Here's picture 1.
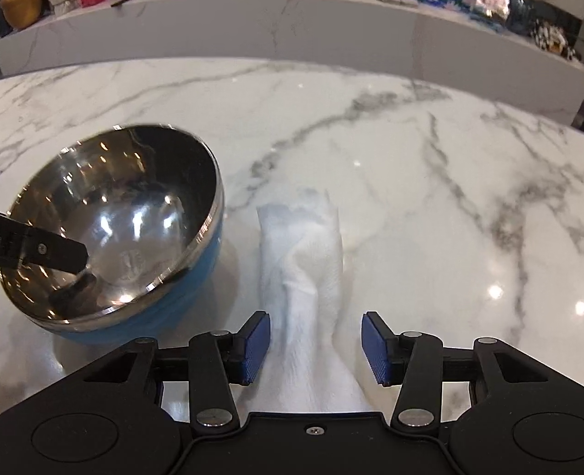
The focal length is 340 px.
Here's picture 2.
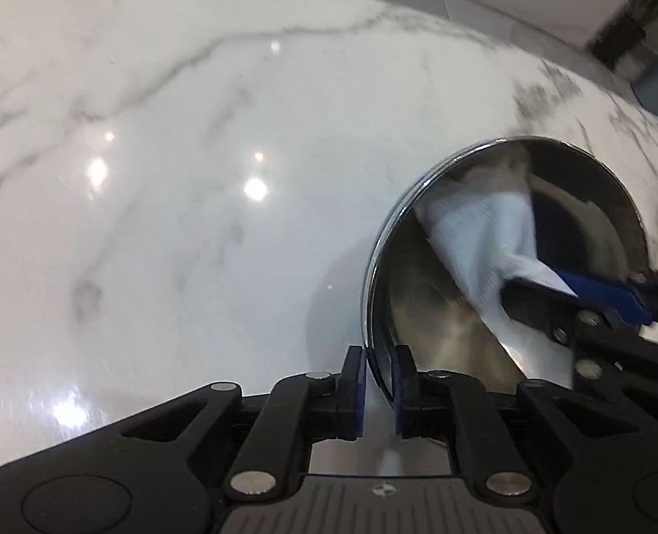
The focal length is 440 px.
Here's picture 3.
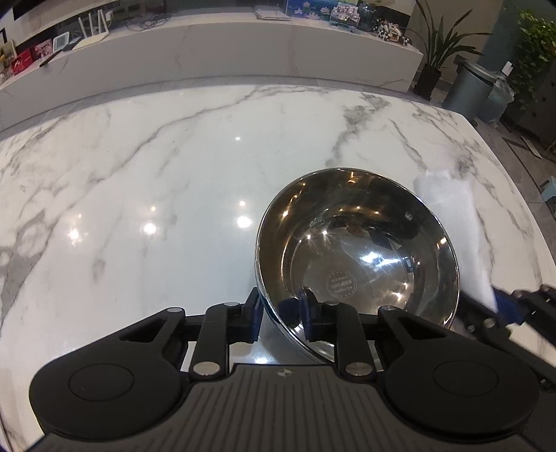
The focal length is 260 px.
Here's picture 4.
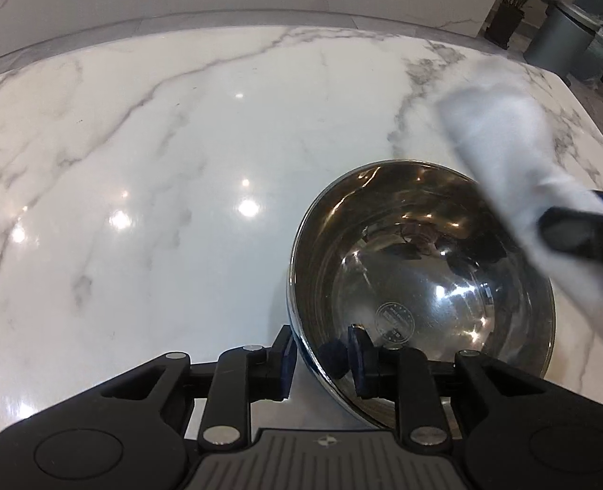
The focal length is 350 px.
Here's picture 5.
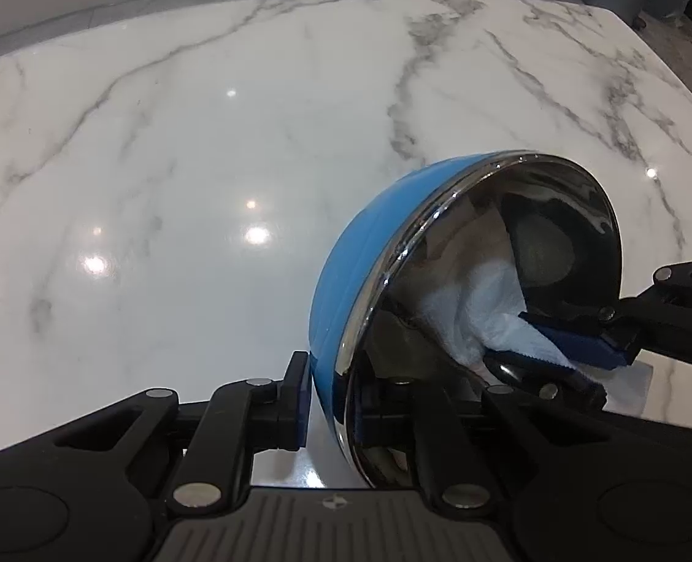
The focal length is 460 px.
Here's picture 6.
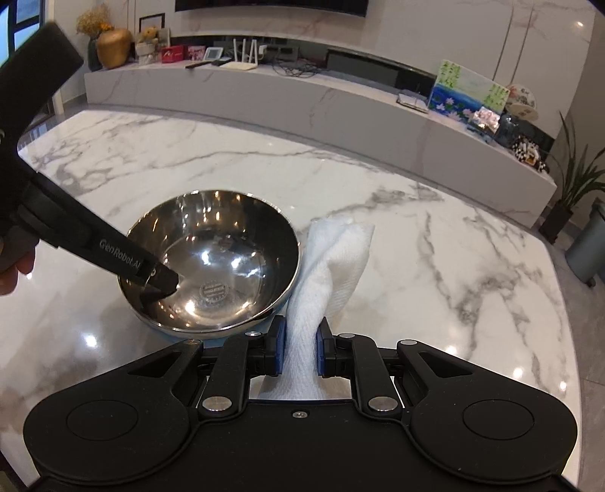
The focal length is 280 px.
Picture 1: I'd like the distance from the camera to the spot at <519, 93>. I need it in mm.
Around 1074 millimetres.
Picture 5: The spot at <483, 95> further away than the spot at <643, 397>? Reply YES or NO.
YES.
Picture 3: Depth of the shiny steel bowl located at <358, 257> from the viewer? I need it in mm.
Around 173 millimetres.
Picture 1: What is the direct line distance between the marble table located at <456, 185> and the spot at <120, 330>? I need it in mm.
Around 260 millimetres.
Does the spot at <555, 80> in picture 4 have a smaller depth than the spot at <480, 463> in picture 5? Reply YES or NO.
NO.
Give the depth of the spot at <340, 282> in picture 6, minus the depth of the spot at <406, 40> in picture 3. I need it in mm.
-889 millimetres.
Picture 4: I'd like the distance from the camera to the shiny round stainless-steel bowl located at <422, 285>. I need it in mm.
Around 167 millimetres.
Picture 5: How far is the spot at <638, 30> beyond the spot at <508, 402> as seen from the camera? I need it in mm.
Around 1219 millimetres.
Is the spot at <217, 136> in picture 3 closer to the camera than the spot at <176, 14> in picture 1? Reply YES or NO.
YES.
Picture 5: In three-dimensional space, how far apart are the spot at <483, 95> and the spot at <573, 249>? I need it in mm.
Around 196 millimetres.
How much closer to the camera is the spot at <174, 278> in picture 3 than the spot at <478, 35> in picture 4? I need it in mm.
1120 millimetres.
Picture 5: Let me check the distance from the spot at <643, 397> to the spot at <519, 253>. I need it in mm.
Around 133 millimetres.
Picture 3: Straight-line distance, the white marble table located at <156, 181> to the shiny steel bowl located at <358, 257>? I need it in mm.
Around 199 millimetres.
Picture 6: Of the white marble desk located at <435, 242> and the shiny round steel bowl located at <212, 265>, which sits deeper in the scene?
The white marble desk.
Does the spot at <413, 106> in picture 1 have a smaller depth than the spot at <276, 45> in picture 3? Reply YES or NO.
YES.
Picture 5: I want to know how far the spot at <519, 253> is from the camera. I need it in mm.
Around 177 millimetres.
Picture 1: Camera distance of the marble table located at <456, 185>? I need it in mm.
Around 260 millimetres.
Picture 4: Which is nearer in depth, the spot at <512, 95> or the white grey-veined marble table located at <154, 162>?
The spot at <512, 95>.
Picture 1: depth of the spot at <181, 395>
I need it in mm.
Around 156 millimetres.
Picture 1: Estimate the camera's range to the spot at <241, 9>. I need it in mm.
Around 1137 millimetres.
